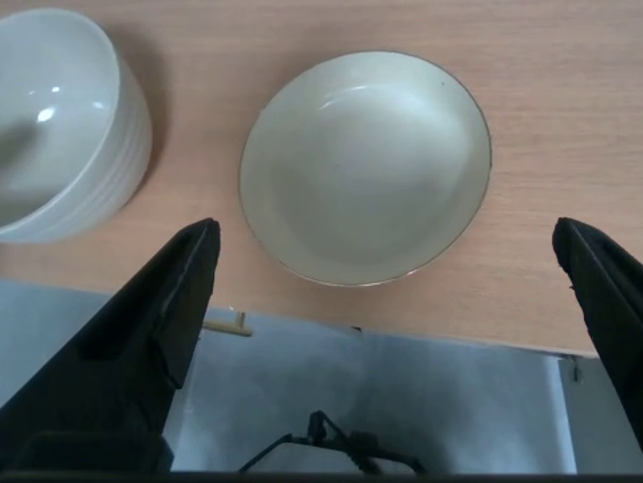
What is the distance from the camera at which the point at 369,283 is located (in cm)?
21.9

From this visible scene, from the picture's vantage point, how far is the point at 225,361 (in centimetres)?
108.6

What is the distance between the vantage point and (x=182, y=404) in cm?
108.3

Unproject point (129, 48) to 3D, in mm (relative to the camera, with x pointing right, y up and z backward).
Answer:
(-144, 145, -341)

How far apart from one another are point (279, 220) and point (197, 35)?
172 millimetres

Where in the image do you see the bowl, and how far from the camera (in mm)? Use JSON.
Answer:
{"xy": [24, 128], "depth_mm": 321}

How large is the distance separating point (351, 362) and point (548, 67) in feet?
2.81

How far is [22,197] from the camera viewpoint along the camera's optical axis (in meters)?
0.30

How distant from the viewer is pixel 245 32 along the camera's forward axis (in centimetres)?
31.3

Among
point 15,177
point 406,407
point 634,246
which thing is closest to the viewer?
point 634,246

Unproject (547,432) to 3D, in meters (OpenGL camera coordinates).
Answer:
(0.458, -0.388, -0.850)

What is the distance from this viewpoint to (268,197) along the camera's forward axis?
0.25 m

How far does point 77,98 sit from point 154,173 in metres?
0.10

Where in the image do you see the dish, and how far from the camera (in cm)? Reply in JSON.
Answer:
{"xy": [366, 168], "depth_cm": 24.4}

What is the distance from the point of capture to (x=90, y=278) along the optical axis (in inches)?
10.66

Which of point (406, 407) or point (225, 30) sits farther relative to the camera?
point (406, 407)

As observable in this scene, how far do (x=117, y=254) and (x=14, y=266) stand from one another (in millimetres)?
77

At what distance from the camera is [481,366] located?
0.92 metres

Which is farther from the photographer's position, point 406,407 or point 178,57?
point 406,407
